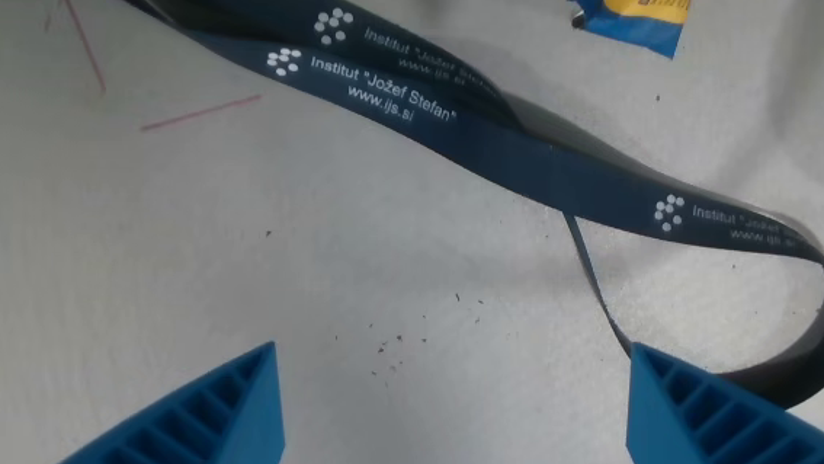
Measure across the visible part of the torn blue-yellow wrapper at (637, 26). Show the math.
Real size ≈ 3.6 cm
Edge pixels: (576, 26), (682, 26)
Apparent size = 682 − 576 = 106 px
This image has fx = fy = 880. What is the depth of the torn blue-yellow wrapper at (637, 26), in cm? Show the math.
Depth = focal length × real size ÷ apparent size = 880 × 3.6 ÷ 106 = 29.9 cm
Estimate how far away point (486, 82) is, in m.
0.308
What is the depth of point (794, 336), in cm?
36.1
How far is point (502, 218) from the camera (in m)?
0.336
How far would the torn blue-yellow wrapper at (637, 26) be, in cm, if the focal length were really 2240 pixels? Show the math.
Depth = focal length × real size ÷ apparent size = 2240 × 3.6 ÷ 106 = 76.1 cm
